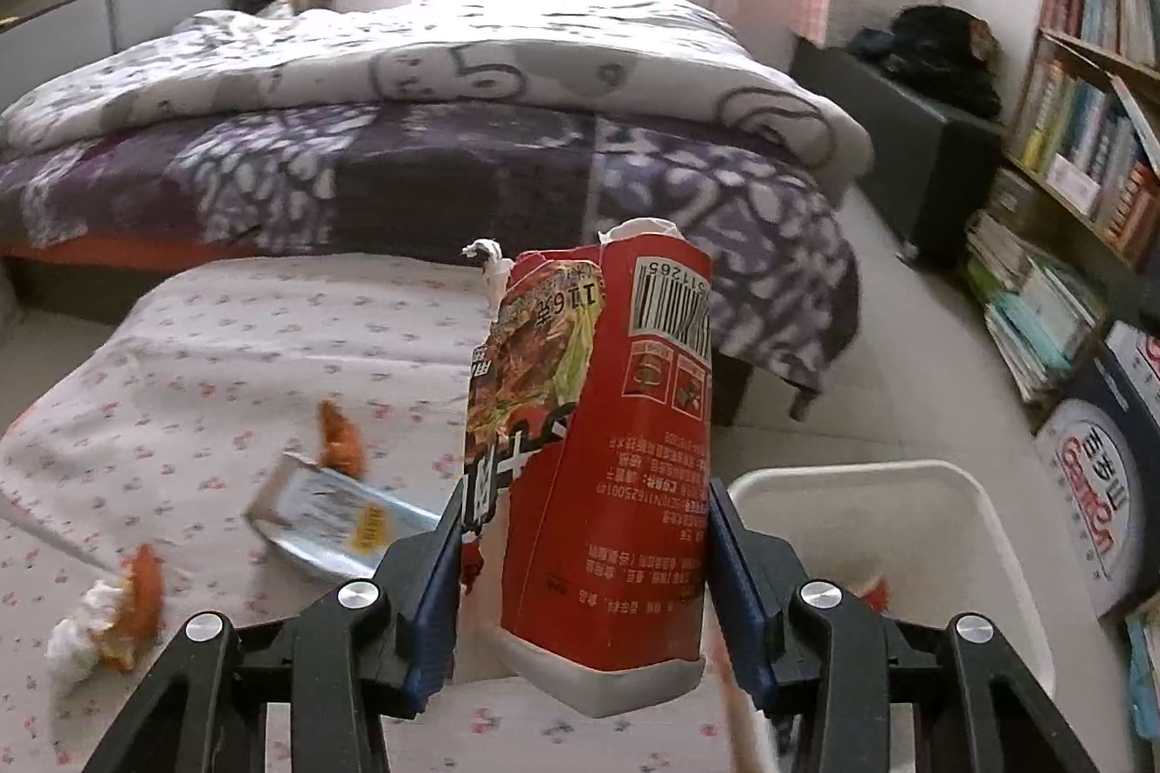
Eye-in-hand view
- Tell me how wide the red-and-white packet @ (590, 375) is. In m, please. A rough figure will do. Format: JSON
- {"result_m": 0.05}
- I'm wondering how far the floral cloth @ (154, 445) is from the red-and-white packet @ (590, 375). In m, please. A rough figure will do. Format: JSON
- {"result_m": 0.38}
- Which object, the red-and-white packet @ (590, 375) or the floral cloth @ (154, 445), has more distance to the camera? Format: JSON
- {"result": "floral cloth"}
